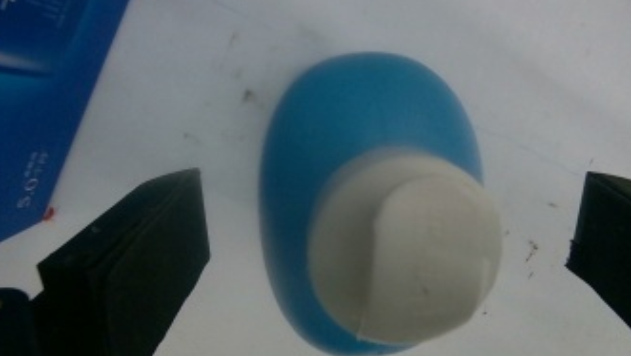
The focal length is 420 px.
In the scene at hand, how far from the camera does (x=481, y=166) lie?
0.852 ft

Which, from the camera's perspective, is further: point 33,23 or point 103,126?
point 103,126

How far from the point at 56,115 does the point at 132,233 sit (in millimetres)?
172

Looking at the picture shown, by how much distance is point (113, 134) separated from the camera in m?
0.244

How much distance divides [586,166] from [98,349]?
29.4 centimetres

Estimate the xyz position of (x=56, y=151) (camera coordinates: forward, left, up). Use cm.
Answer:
(22.7, 13.6, 1.4)

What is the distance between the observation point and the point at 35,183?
221 millimetres

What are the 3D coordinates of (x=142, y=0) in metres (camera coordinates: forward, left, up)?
(0.228, 0.094, 0.097)

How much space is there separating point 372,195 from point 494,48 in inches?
8.85

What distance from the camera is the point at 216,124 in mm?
246

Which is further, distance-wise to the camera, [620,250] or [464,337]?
[464,337]

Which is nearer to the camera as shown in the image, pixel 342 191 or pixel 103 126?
pixel 342 191

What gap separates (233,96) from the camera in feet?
0.796

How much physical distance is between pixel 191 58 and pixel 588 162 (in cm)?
26.1

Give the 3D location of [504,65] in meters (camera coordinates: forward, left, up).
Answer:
(0.246, -0.118, 0.070)

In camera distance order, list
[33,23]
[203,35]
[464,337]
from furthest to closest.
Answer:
[464,337] > [203,35] > [33,23]

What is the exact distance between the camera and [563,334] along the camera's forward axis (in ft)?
0.954

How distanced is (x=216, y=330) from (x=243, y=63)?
0.554 feet

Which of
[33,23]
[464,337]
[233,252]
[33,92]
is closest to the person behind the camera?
[33,23]

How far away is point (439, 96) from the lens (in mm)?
247

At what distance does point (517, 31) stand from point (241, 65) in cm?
16.9

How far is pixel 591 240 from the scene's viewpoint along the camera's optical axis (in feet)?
0.281

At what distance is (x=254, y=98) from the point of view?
0.244m
